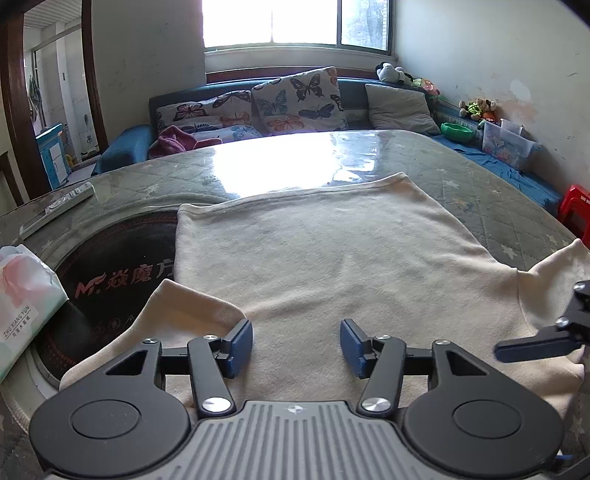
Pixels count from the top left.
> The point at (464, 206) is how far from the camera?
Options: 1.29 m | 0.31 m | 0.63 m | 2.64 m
0.31 m
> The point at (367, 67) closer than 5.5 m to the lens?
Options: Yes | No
Yes
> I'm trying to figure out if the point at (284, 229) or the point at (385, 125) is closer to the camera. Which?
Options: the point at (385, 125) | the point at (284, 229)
the point at (284, 229)
